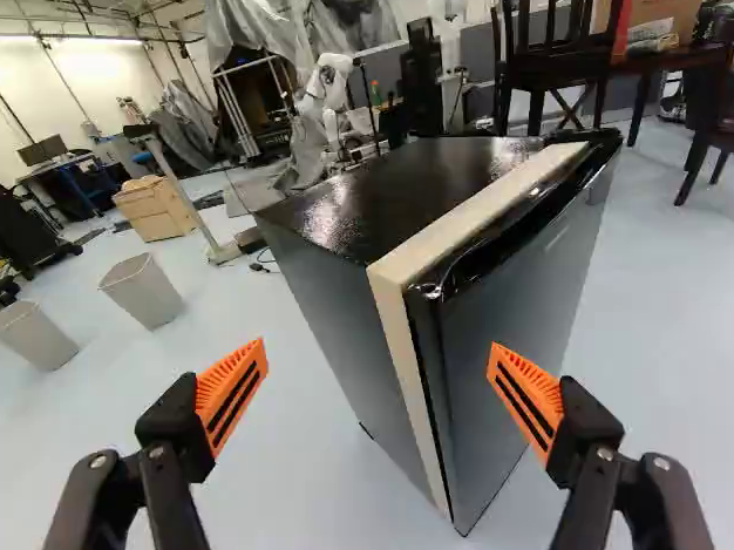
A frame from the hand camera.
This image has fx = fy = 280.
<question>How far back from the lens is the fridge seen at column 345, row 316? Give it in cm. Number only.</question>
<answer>41.9</answer>
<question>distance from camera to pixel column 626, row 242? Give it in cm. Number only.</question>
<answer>140.5</answer>
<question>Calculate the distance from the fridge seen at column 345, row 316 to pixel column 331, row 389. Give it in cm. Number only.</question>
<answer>81.7</answer>
